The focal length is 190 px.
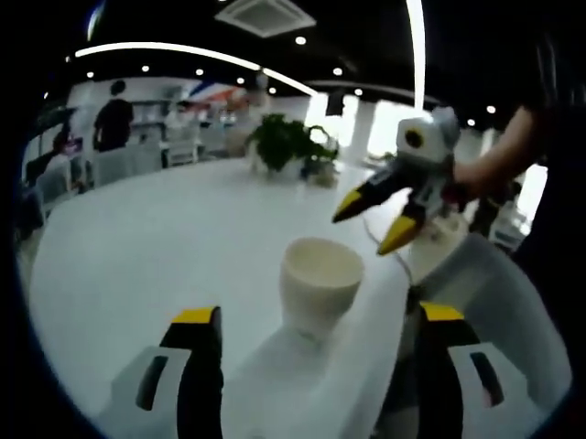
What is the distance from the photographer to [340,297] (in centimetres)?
14.5

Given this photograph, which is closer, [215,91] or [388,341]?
[388,341]

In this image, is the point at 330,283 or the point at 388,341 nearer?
the point at 330,283

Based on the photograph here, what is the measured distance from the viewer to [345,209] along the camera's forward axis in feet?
0.797

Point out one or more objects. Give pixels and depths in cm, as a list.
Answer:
- green potted plant (288, 147): 76.2 cm
- off-white paper cup (320, 283): 14.4 cm
- round white table (156, 247): 29.0 cm

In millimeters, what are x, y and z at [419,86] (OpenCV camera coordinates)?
(2047, -2628, 2568)

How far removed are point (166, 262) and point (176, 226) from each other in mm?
139

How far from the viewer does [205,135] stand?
8.373 feet

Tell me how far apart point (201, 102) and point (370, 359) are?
19.127ft

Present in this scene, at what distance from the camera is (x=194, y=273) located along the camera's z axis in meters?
0.267

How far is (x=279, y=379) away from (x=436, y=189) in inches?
10.81

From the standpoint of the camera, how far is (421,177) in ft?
0.738

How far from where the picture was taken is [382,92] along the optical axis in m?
4.273

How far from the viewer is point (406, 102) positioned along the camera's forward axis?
4042 millimetres

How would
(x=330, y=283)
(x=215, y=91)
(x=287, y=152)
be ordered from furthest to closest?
(x=215, y=91), (x=287, y=152), (x=330, y=283)

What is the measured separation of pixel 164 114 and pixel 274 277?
5.262m

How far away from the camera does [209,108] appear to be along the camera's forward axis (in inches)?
159.64

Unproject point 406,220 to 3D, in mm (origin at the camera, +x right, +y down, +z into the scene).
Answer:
(99, -4, 189)
